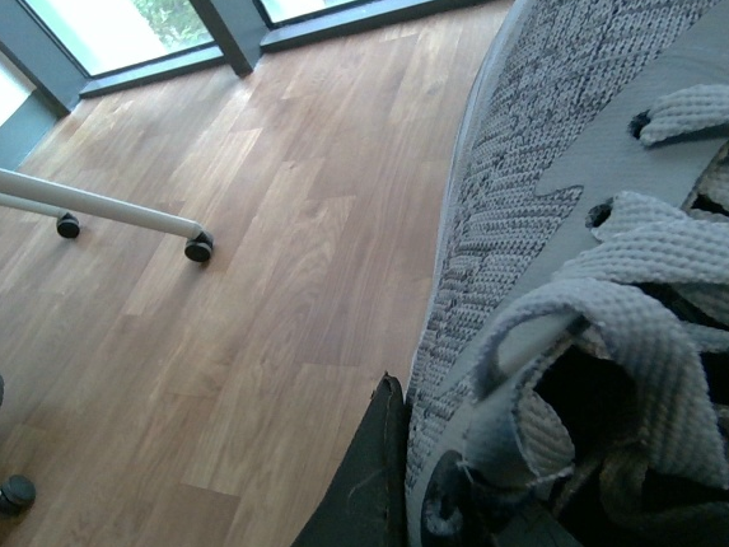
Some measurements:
Estimate the distance between the camera and the point at <50, 363>. Use m.
Measured from the camera, the point at <50, 363> is 0.989 meters away.

please estimate depth for the point at <495, 340>
Use m.
Measured from the camera, the point at <495, 340> is 0.064 meters away.

Does the point at <52, 246> appear deeper in the image than the point at <243, 351>? Reply YES or NO.
YES.

What depth does the camera see the point at <229, 162> at in m?
Relative to the camera, the point at <229, 162> sits at a depth of 1.193 meters.

